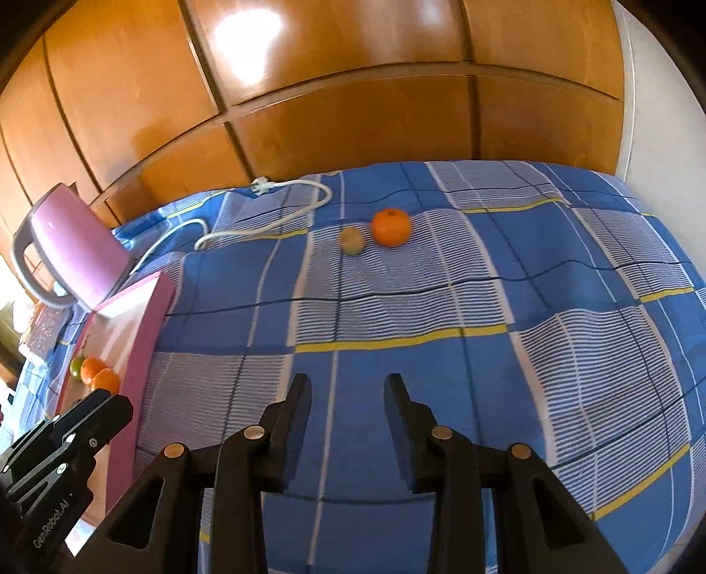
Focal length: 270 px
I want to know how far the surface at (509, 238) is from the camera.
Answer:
23.0 cm
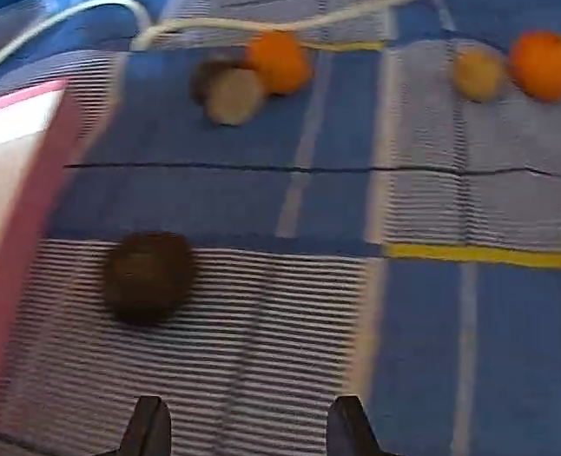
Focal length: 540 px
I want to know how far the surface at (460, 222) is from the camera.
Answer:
21.5 cm
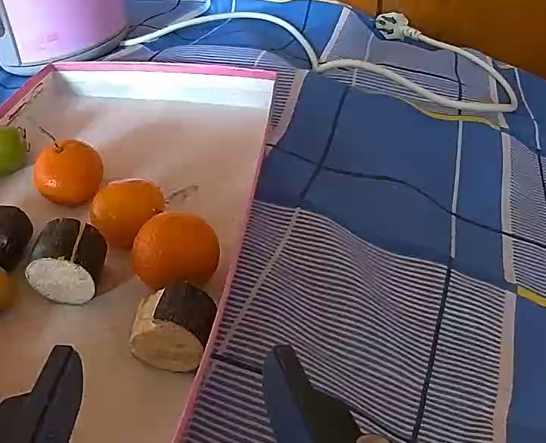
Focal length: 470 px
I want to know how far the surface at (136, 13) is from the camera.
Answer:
47.6 cm
